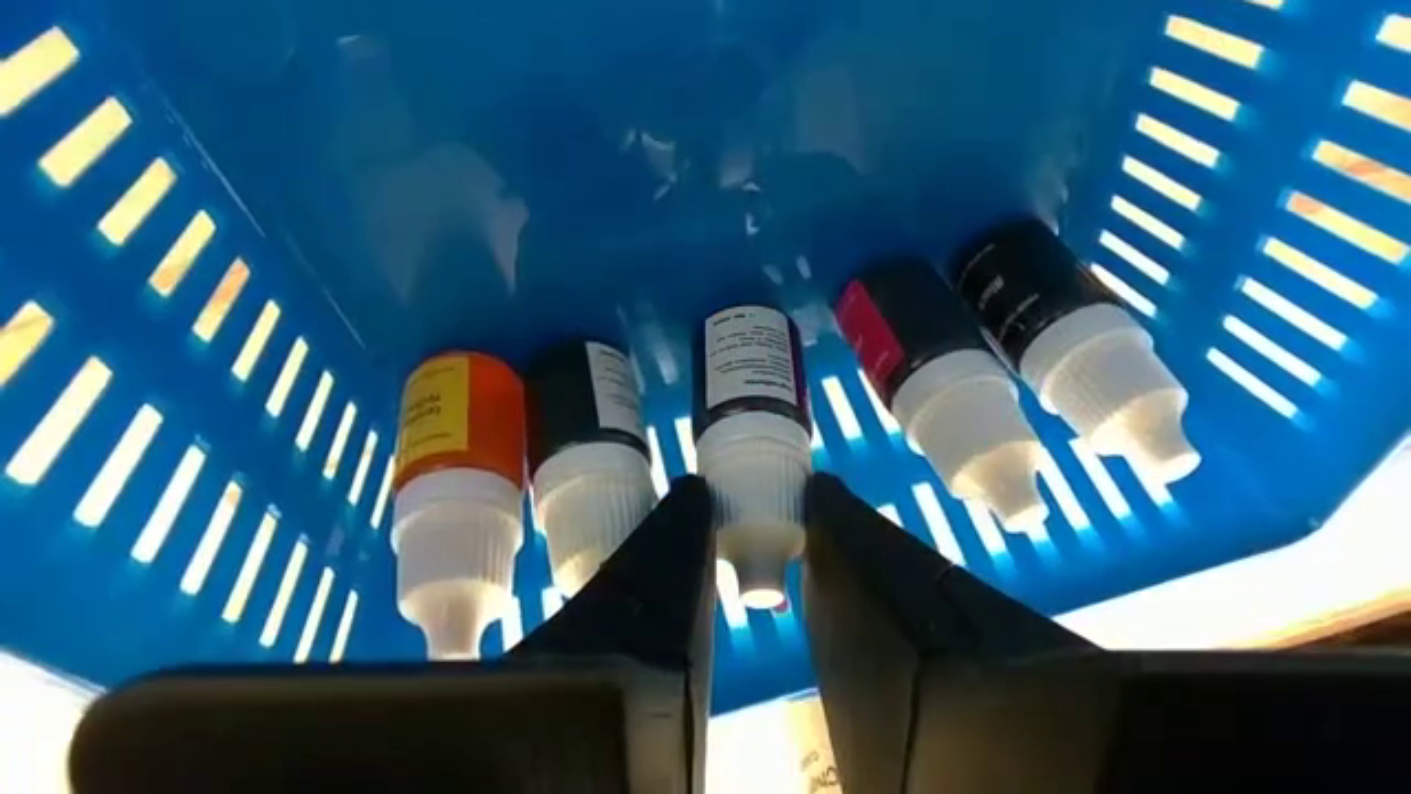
**Question:** In the real world, how long is the small white-capped bottle at <1070, 338>? Answer in inches.
**Answer:** 1.9 in.

**Question:** Can you estimate how wide the small white-capped bottle at <1070, 338> actually is? Answer in inches.
**Answer:** 0.7 in.

**Question:** what depth is the blue basket at
Answer in inches.
**Answer:** 3.6 in.

